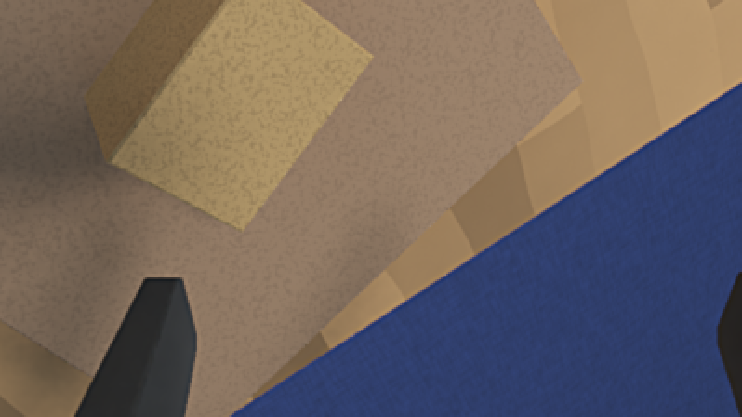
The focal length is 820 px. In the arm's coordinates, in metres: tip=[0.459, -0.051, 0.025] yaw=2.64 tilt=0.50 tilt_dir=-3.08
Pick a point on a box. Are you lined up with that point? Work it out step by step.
Box: at (220, 84)
Where the gripper would land: (263, 88)
Offset right in the image: about -0.011 m
Offset up in the image: about 0.003 m
Image right, in the arm's axes = (cos(yaw), sin(yaw)) = (cos(2.64), sin(2.64)) = (-0.877, 0.481)
Image up, in the arm's axes = (-sin(yaw), cos(yaw)) = (-0.481, -0.877)
Move = offset right * image right + offset up * image up = -0.011 * (-0.877, 0.481) + 0.003 * (-0.481, -0.877) = (0.008, -0.008) m
Goal = tip + move = (0.459, -0.051) + (0.008, -0.008) = (0.467, -0.059) m
Distance to move = sqrt(0.008^2 + (-0.008)^2) = 0.011 m
Lined up (within 0.02 m)? 0.011 < 0.02, so yes
